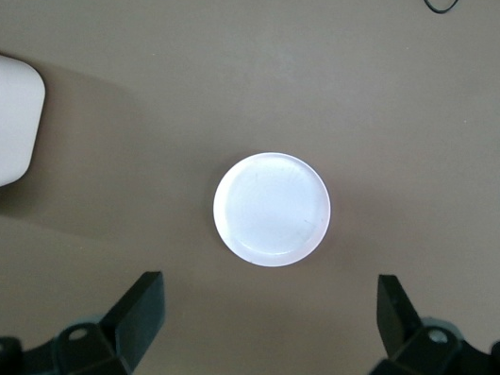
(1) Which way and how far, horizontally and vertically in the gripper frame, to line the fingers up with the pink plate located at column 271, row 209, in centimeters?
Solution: Shift 3.0 centimeters to the left and 8.6 centimeters down.
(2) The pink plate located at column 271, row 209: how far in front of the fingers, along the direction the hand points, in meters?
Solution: It's 0.425 meters.
